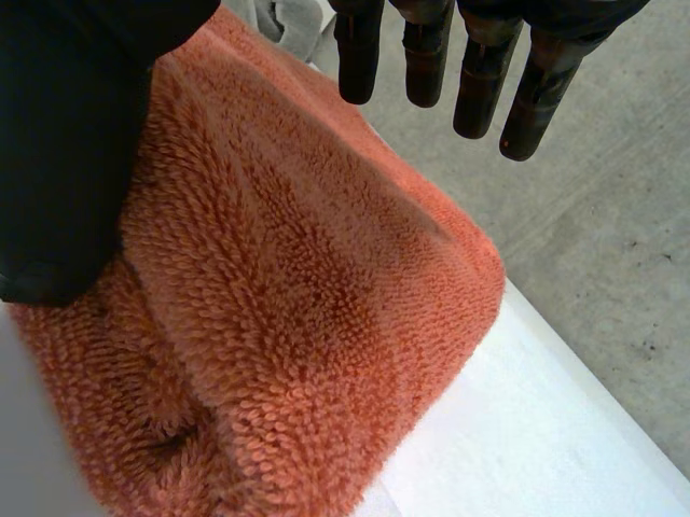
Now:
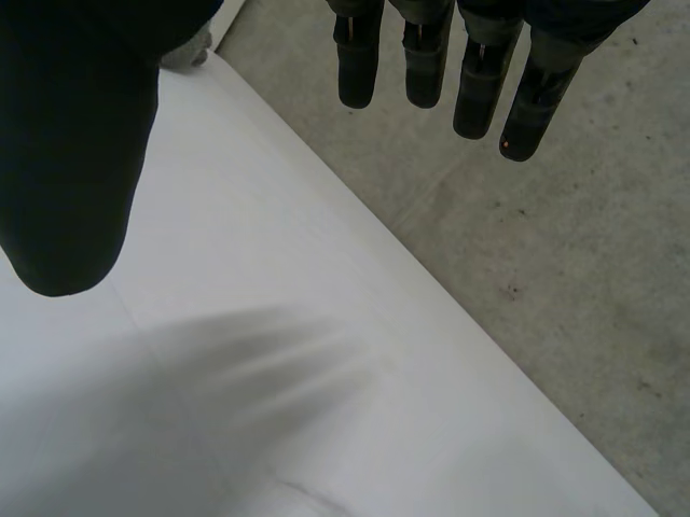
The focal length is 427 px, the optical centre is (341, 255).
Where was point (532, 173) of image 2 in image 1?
[682, 211]
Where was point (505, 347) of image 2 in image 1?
[633, 414]
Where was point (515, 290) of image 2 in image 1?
[653, 348]
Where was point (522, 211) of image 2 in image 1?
[667, 256]
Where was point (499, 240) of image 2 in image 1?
[634, 287]
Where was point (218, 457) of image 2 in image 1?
out of view
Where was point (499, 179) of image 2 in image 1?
[639, 215]
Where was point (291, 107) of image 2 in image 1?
[386, 117]
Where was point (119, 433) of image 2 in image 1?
out of view
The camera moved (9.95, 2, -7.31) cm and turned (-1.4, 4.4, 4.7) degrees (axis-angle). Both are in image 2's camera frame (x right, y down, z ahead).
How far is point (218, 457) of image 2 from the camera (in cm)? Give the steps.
Match in image 1: out of view, so can't triangulate
Depth ≈ 19.1 cm
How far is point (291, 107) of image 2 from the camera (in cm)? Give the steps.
Match in image 1: (386, 117)
Lens distortion: small
With the camera's turn undone = (386, 117) rotated by (1.4, -4.4, -4.7) degrees = (341, 104)
Shift in x = 341 - 291 = 50 px
Pixels from centre = 341 - 341 = 0 px
Depth = (focal length × move right - pixels from centre × move ahead) / shift = (427 × 9.95 - 0 × (-7.31)) / 50 = (4248.65 - 0) / 50 = 4248.65 / 50 = 85.0 cm
